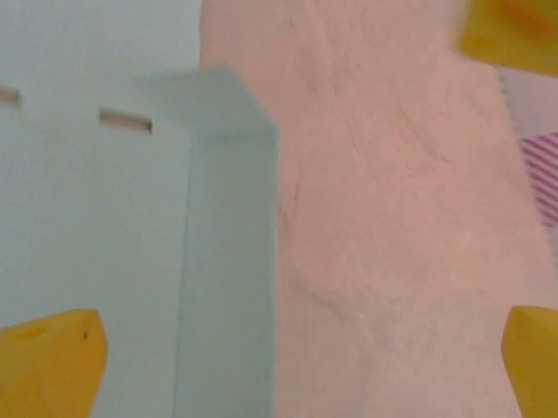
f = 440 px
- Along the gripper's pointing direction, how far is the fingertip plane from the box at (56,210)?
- Approx. 56 mm.
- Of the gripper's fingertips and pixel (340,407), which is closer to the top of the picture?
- The gripper's fingertips.
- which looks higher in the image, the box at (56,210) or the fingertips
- The box at (56,210).
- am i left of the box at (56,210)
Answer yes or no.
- no
